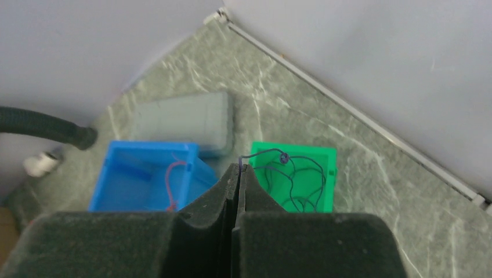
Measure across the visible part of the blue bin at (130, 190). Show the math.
Physical span ≈ 17.3 cm
Edges: (99, 176), (215, 175)
Span in the image = √((215 - 99)² + (176 - 175)²) = 116 px
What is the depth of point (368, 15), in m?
0.308
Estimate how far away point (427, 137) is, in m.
0.392
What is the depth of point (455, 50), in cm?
25.6
